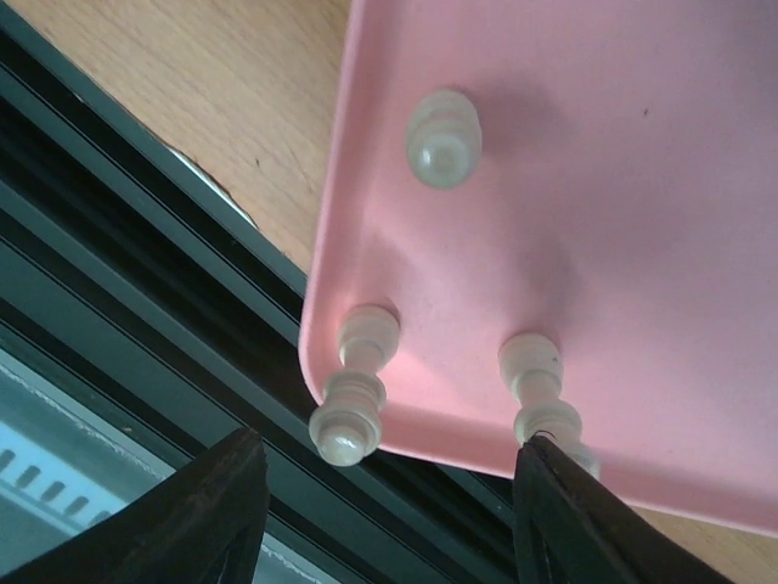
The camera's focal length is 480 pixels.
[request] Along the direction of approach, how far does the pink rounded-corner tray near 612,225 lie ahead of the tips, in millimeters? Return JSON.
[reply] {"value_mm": 46}
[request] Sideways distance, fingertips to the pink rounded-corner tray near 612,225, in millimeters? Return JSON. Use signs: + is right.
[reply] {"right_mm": 55}
